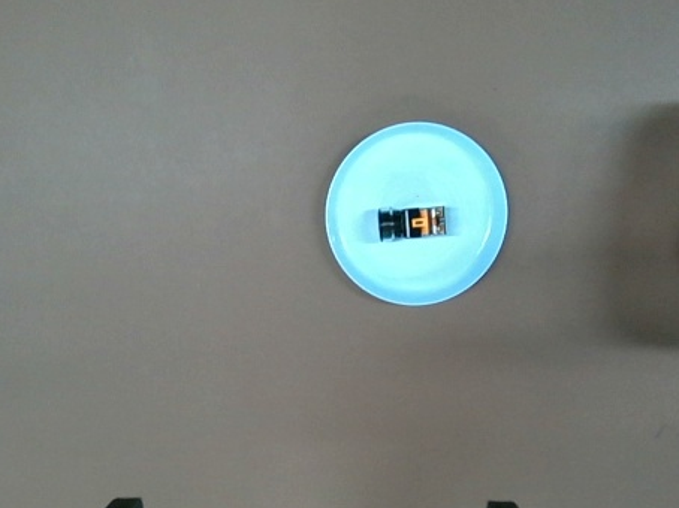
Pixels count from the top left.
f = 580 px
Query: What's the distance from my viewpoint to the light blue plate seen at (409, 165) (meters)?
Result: Looks like 0.593 meters.
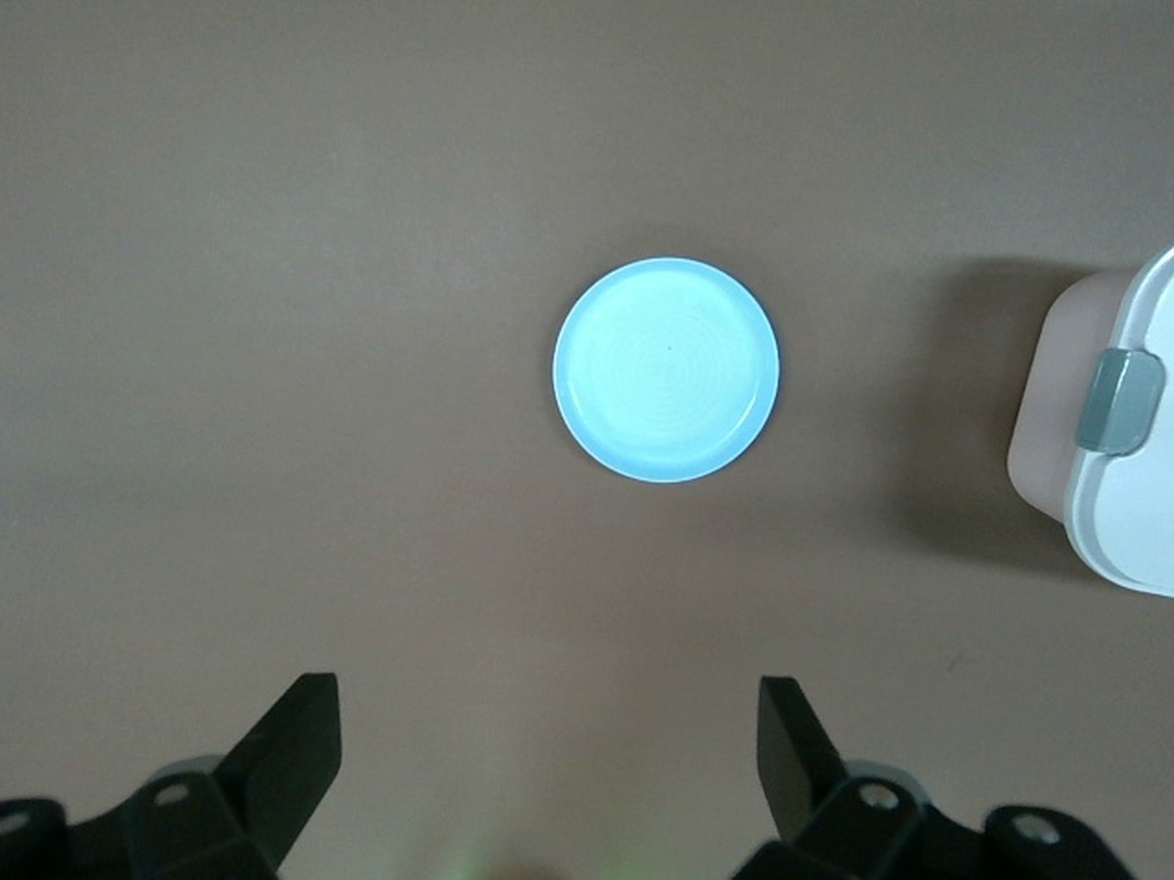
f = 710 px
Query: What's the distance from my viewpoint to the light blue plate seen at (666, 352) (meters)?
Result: Looks like 0.596 meters.
